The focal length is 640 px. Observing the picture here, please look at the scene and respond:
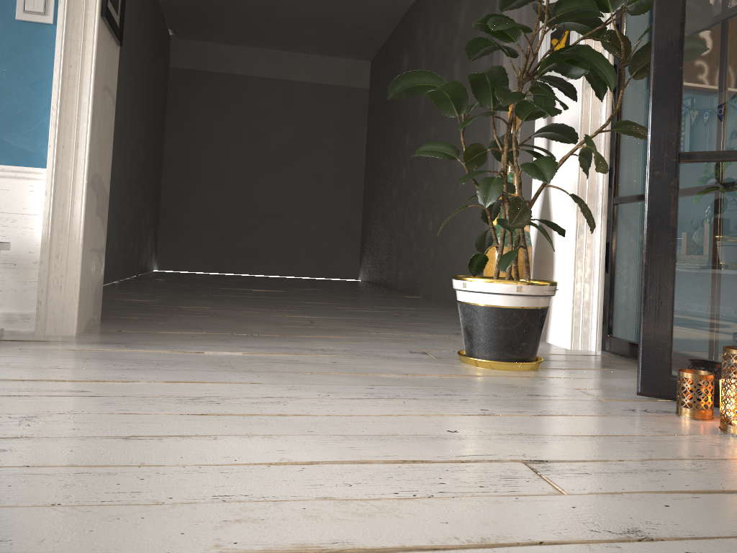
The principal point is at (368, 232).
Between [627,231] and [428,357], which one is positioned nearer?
[428,357]

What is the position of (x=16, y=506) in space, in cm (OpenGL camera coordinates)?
(-45, -35, -82)

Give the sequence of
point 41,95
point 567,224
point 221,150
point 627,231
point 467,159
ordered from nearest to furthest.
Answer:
point 467,159, point 41,95, point 627,231, point 567,224, point 221,150

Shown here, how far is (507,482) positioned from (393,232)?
5.86 metres

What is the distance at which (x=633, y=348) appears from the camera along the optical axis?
2.49 m

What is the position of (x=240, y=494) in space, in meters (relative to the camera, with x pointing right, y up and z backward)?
(-0.18, -0.37, -0.91)

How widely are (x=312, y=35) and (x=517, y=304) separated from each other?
6.46 meters

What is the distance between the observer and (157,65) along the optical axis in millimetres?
7106

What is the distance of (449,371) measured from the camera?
2.00m

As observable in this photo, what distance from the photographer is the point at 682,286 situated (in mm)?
1694

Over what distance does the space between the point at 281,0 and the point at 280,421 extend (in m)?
6.21

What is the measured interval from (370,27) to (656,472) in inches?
273

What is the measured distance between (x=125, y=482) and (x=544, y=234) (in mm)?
1574

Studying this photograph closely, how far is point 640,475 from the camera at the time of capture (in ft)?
3.58

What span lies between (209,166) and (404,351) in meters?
6.43

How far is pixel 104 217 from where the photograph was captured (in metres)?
2.64

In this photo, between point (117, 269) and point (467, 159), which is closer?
point (467, 159)

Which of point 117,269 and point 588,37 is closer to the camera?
point 588,37

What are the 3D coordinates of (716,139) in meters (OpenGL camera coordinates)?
(0.91, 0.25, -1.67)

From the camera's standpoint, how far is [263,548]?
74 centimetres

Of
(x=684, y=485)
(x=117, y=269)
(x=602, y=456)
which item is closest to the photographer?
(x=684, y=485)

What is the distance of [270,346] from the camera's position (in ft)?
7.51

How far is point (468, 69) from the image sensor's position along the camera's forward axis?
15.9 ft
